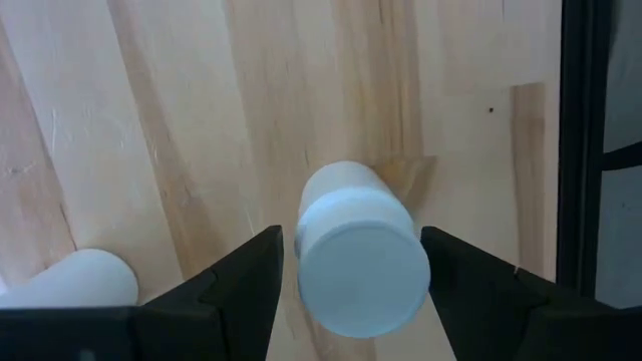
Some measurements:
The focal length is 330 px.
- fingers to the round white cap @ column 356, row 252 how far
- ~0.7 in
